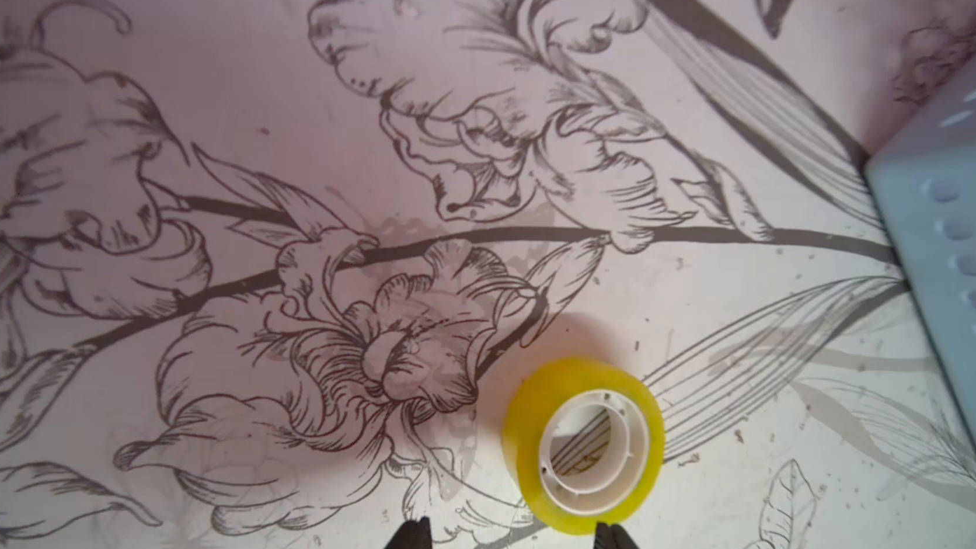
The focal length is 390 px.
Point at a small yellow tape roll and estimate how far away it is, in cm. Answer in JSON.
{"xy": [582, 427], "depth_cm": 13.3}
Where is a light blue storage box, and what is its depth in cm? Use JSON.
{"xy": [971, 186], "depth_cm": 12.4}
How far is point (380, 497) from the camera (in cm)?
11.8
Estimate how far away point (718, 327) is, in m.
0.144
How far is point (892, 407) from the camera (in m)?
0.172
